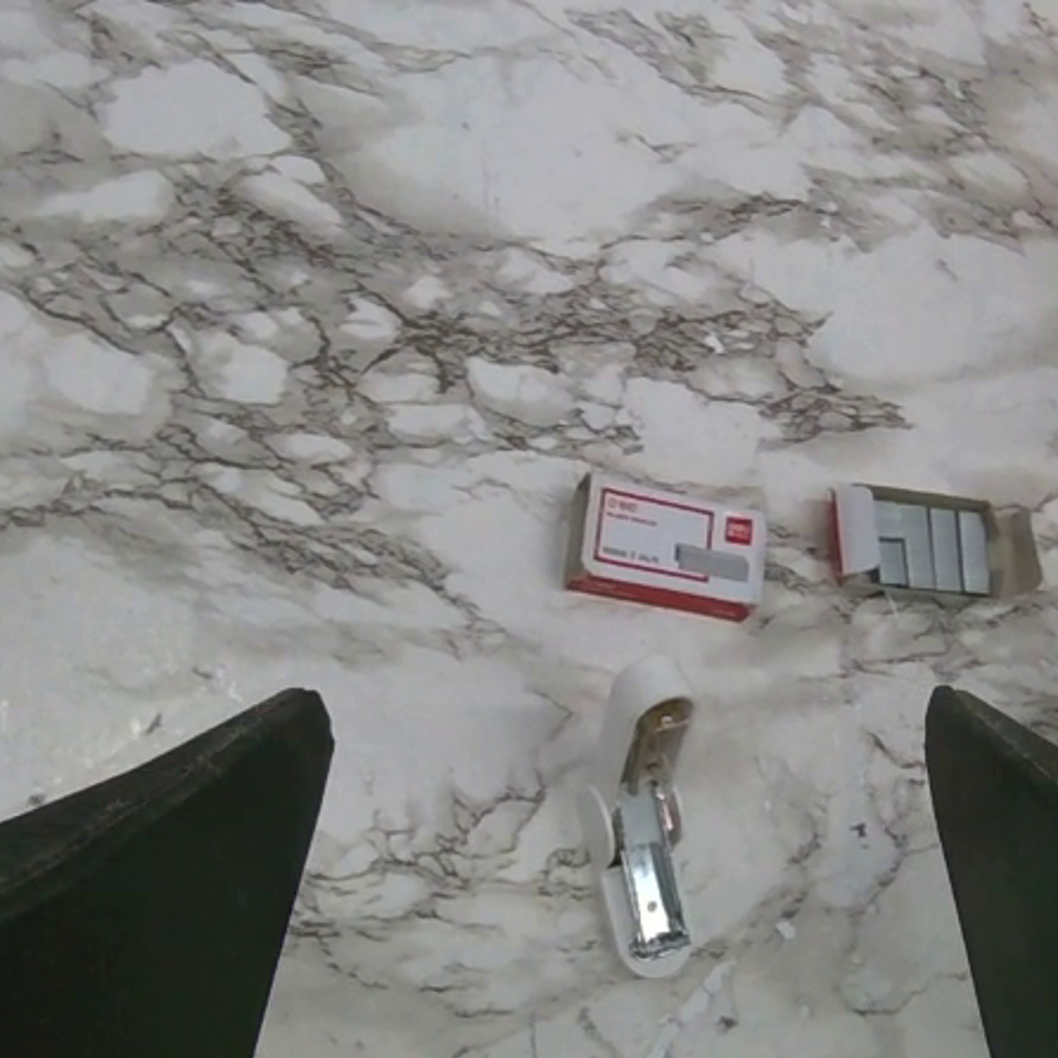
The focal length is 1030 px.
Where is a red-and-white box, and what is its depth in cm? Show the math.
Pixel: (667, 551)
Opposite edges: (571, 530), (762, 566)
Span in pixels = sqrt((762 - 571)^2 + (566 - 530)^2) = 194 px
Physical span ≈ 7.0 cm
Depth = focal length * physical span / span in pixels = 1030 * 7.0 / 194 = 37.2 cm
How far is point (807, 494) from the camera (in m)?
0.41
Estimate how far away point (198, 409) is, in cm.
32.9
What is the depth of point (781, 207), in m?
0.43
